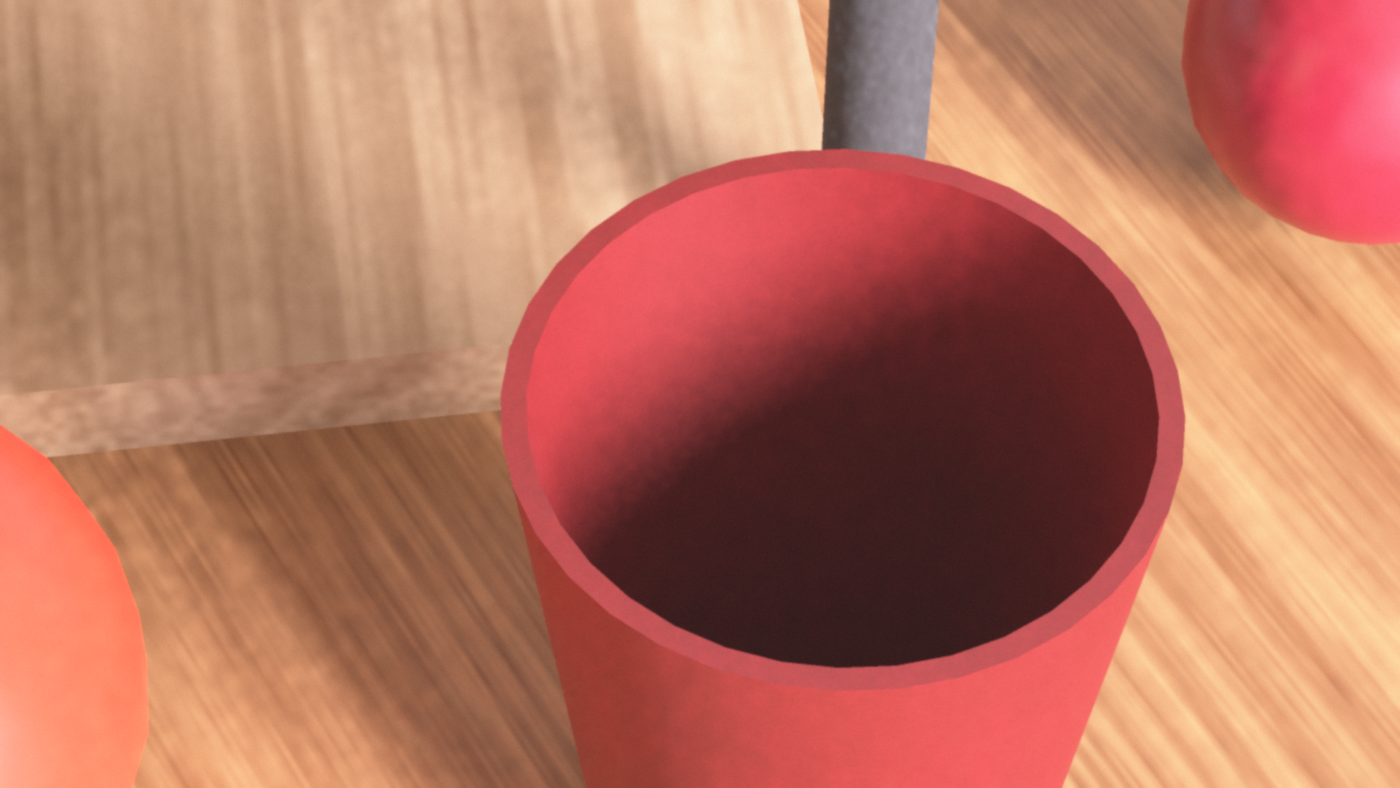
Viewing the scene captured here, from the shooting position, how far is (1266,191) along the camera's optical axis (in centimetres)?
58.7

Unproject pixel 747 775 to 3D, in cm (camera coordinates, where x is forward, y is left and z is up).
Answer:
(46.1, -0.5, -4.4)

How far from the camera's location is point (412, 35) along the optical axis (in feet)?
2.012

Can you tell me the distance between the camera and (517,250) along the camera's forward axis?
587mm

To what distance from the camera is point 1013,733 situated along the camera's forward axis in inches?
18.12

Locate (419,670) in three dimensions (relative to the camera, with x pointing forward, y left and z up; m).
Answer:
(0.560, 0.039, -0.038)

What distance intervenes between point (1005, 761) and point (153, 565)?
0.154 metres

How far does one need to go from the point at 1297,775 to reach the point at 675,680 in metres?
0.135

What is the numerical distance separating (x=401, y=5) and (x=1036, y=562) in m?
0.160

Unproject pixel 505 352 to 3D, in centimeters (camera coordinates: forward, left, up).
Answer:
(57.8, 2.8, 0.6)

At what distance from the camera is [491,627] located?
56.5cm

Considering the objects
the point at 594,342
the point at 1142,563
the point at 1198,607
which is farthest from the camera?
the point at 1198,607

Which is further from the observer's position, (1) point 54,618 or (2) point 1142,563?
(1) point 54,618

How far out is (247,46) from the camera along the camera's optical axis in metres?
0.611

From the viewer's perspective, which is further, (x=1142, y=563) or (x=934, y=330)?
(x=934, y=330)

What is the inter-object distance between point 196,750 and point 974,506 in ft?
0.377

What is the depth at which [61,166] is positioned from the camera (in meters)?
0.596

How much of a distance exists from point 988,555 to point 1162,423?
6.3cm

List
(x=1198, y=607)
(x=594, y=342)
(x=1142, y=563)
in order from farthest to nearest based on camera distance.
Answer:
(x=1198, y=607) > (x=594, y=342) > (x=1142, y=563)

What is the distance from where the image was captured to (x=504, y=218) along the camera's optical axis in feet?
1.939

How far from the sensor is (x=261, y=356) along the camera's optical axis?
574 mm

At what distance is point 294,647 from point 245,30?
0.105 metres
